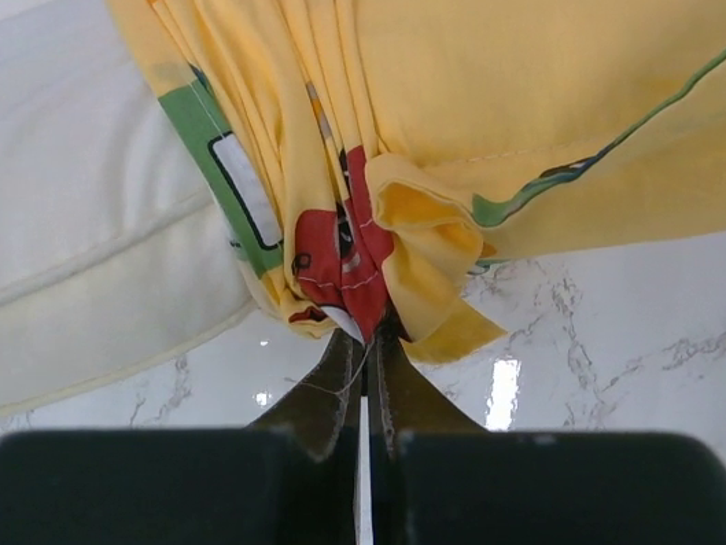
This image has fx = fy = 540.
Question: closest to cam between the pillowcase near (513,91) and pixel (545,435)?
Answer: Pixel (545,435)

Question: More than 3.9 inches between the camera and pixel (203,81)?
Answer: Yes

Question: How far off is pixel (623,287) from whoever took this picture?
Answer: 10.5 inches

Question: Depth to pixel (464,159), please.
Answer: 4.9 inches

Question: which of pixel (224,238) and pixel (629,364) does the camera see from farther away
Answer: Pixel (629,364)

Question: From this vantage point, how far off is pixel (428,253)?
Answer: 4.8 inches

